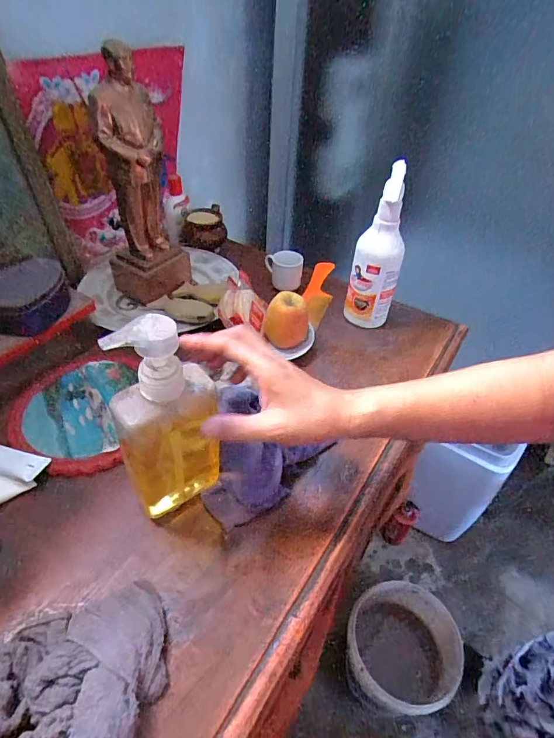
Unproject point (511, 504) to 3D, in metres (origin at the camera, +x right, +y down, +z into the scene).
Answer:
(0.718, 0.417, 1.336)

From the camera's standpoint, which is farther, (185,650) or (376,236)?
(376,236)

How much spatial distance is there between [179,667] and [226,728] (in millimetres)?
56

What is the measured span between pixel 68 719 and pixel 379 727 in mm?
1028

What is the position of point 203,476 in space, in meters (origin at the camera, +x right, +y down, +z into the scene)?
(-0.077, 0.113, 0.455)

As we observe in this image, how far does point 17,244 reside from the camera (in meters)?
0.594

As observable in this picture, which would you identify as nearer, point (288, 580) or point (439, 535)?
point (288, 580)

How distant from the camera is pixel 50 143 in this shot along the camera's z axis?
644mm

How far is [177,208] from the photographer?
800 mm

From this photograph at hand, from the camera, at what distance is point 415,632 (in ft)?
3.587

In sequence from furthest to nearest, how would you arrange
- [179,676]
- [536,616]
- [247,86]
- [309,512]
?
[536,616], [247,86], [309,512], [179,676]

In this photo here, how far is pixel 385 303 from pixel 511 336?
363 millimetres

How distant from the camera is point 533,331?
847mm

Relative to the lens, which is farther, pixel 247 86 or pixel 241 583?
pixel 247 86

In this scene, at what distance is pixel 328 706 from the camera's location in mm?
1053

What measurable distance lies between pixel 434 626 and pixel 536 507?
505mm

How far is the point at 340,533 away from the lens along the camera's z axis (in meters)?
0.443

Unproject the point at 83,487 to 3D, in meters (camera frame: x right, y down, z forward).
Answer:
(-0.207, 0.127, 0.465)

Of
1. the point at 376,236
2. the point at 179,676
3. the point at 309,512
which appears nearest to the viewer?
the point at 179,676

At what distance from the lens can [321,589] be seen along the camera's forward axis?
1.336 feet

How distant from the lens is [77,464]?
1.565 ft

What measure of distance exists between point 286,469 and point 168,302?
33.6 centimetres

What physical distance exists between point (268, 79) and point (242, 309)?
360mm
